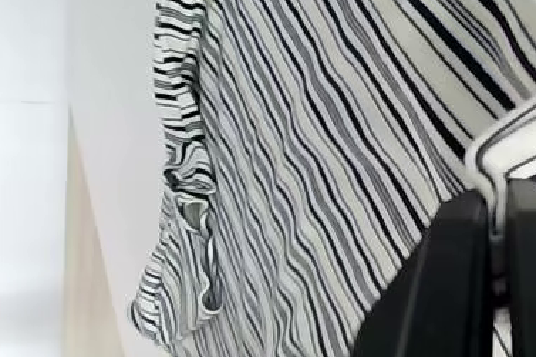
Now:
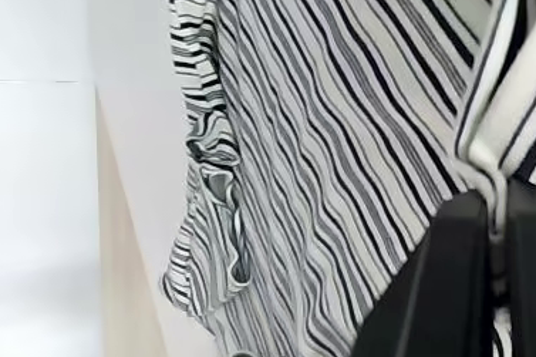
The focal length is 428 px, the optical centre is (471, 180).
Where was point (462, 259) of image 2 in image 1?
on the gripper
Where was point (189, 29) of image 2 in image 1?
[172, 63]
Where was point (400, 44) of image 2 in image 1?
[378, 90]
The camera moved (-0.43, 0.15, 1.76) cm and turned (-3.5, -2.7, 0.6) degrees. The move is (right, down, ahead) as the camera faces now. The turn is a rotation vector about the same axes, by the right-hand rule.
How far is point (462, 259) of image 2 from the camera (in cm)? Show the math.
Match in image 1: it moves with the camera, so can't triangulate
Estimated depth ≈ 6.7 cm
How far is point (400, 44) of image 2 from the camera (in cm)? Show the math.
Match in image 1: (378, 90)
Lens distortion: small
With the camera's turn undone = (378, 90) rotated by (3.5, 2.7, -0.6) degrees = (397, 64)
Disparity in y = 64 − 44 = 20 px
Pixels from centre = 64 − 180 = -116 px
Depth = (focal length × move down − pixels from centre × move ahead) / disparity = (428 × 0.15 − (-116) × 1.76) / 20 = (64.2 − (-204.16)) / 20 = 268.36 / 20 = 13.4 cm
